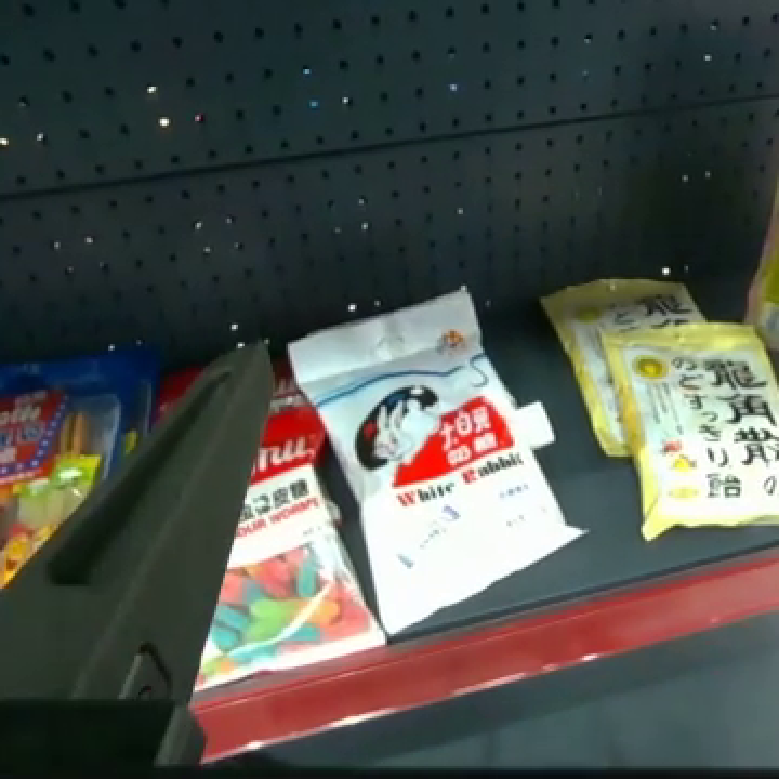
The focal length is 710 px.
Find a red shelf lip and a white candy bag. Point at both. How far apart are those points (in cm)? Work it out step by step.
Red shelf lip: at (269, 710), depth ≈ 41.9 cm
White candy bag: at (403, 388), depth ≈ 50.7 cm
Gap in the image plane ≈ 20.5 cm
Depth gap = 50.7 - 41.9 = 8.8 cm
Total distance = √(gap in the image plane² + depth gap²) = √(20.5² + 8.8²) = 22.3 cm
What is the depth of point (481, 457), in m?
0.48
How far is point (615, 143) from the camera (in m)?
0.57
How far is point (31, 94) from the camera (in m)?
0.44
